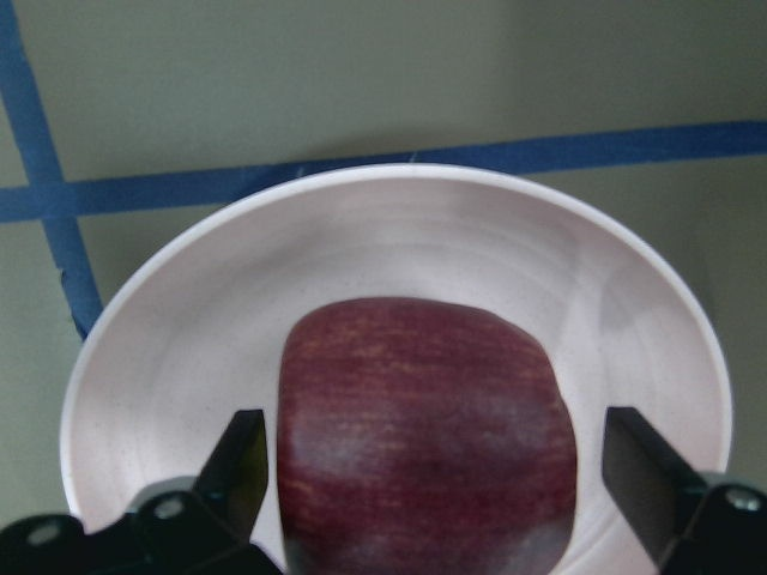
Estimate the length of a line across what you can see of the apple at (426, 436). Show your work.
Physical size ≈ 6.1 cm
Edge pixels: (277, 436), (573, 436)
Size in pixels = 573 - 277 = 296 px
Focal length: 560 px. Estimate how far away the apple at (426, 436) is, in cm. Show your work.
Distance = focal length × physical size / size in pixels = 560 × 6.1 / 296 = 11.5 cm
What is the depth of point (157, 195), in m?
0.159
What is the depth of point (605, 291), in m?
0.160
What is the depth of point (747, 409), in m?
0.199
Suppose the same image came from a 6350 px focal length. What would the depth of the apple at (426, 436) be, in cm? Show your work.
Distance = focal length × physical size / size in pixels = 6350 × 6.1 / 296 = 130.9 cm
